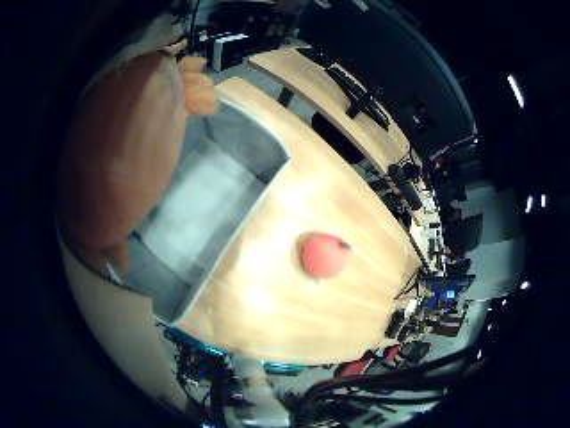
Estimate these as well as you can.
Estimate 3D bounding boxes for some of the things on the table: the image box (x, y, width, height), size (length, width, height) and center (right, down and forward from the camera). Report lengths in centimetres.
pink round fruit: [301, 234, 50, 44]; [10.2, 10.2, 9.2]; [8.5, 10.6, 33.4] cm

